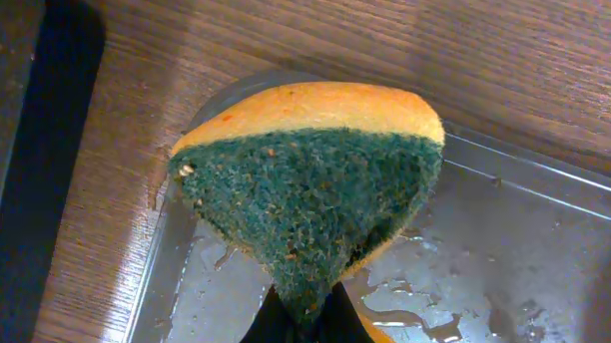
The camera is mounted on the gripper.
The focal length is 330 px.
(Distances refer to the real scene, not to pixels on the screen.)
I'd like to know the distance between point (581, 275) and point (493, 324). 4.8cm
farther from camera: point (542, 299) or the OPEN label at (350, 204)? Can't see any OPEN label
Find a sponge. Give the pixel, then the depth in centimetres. (309, 189), 7.4cm
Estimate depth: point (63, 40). 13.2cm
